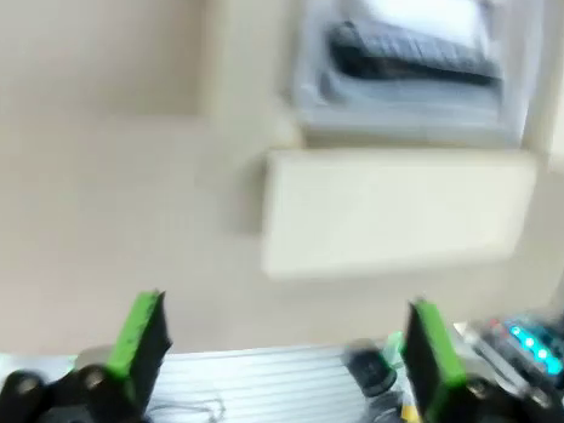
**How far from the camera would you say the spot at pixel (160,398) is? I need it in metres.**
about 0.782 m

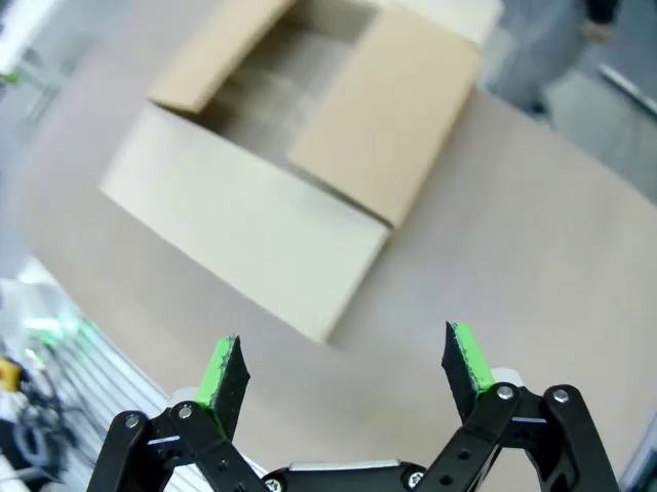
**How far from the camera would you say the spot at pixel (141,53) is? I need it in metres.**
about 0.575 m

